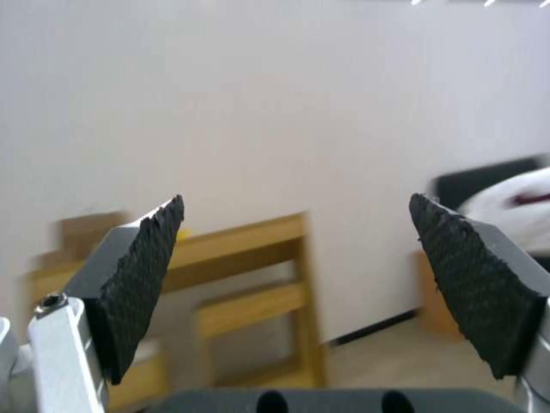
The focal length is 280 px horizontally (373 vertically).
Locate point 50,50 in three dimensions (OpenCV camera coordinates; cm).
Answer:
(-144.3, -75.4, 177.9)

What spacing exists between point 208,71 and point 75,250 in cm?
122.8

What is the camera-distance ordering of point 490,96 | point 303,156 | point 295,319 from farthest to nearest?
point 490,96 > point 303,156 > point 295,319

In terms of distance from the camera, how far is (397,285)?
234.9cm

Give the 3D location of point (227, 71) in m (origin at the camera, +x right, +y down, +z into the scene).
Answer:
(-0.358, -0.758, 2.077)

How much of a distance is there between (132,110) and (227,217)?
0.84 m

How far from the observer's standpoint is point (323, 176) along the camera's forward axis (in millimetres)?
2252

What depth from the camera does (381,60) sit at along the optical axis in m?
2.48

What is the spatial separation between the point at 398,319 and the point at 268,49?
1955 millimetres

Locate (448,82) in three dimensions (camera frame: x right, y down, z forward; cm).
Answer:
(165.9, -89.5, 266.9)

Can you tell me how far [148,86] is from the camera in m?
1.91

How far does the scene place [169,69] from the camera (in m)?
1.96

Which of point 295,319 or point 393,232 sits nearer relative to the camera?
point 295,319

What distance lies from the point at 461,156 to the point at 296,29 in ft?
5.94

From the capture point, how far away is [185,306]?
1934mm

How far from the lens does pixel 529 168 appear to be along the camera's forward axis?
2827 mm

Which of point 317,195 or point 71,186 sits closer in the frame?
point 71,186

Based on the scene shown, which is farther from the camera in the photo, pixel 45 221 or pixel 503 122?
pixel 503 122

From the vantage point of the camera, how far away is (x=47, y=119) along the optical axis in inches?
68.37

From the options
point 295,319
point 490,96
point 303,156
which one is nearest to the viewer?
point 295,319

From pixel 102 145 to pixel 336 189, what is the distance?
5.592 feet

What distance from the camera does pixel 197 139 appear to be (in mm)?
1992

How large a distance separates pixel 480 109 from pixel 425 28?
82.2cm
